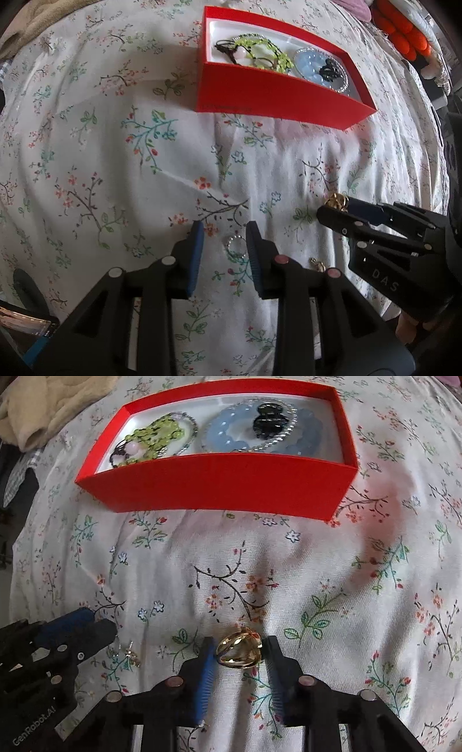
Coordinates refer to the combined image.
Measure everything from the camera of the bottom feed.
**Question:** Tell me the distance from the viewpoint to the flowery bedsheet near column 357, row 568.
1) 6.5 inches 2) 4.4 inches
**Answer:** 2) 4.4 inches

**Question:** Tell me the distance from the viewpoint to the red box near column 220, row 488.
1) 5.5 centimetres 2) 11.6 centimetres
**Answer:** 2) 11.6 centimetres

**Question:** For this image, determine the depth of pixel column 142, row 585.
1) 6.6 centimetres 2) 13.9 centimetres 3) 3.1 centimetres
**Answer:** 2) 13.9 centimetres

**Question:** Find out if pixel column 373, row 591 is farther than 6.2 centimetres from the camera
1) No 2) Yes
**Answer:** 2) Yes

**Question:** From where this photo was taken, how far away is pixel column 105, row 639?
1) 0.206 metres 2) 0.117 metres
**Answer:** 2) 0.117 metres

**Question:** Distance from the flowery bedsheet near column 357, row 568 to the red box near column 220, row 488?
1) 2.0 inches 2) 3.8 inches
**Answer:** 2) 3.8 inches

